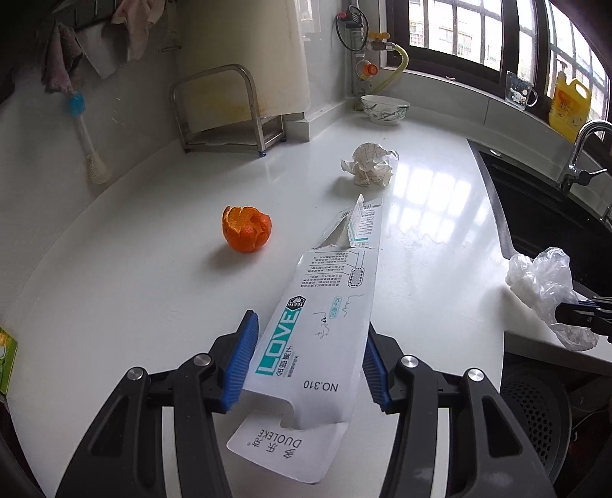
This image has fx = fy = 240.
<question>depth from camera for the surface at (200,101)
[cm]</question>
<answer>The camera is separated from the surface at (200,101) by 33.3 centimetres.</answer>
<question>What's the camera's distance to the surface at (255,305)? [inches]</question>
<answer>The range from the camera to the surface at (255,305) is 7.2 inches.</answer>
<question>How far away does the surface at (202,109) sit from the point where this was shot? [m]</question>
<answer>The surface at (202,109) is at a depth of 0.345 metres.</answer>
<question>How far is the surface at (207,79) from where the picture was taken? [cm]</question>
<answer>Measured from the camera, the surface at (207,79) is 28.6 centimetres away.</answer>
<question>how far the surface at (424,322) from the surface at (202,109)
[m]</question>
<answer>The surface at (424,322) and the surface at (202,109) sit about 0.471 metres from each other.</answer>
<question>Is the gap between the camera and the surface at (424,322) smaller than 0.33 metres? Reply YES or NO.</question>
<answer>YES</answer>
